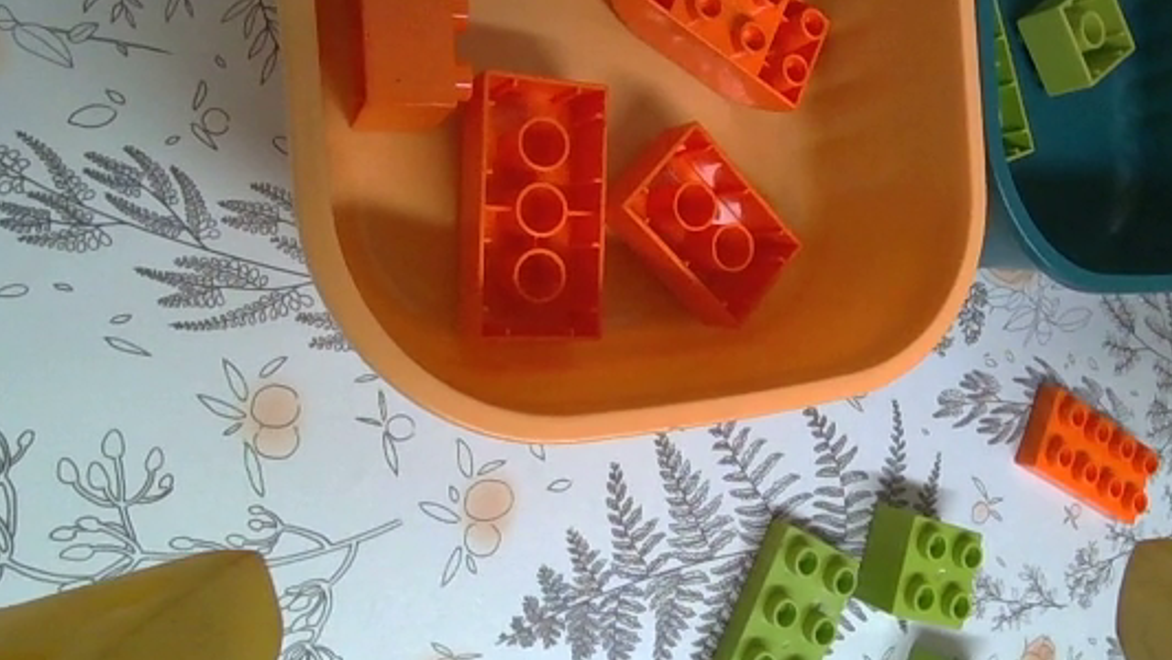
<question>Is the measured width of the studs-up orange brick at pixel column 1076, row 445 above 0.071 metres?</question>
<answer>nope</answer>
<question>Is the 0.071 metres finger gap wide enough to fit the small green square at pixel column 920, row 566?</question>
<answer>yep</answer>
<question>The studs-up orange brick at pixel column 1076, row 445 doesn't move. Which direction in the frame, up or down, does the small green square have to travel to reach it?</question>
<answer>up</answer>
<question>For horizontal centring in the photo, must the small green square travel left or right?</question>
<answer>left</answer>
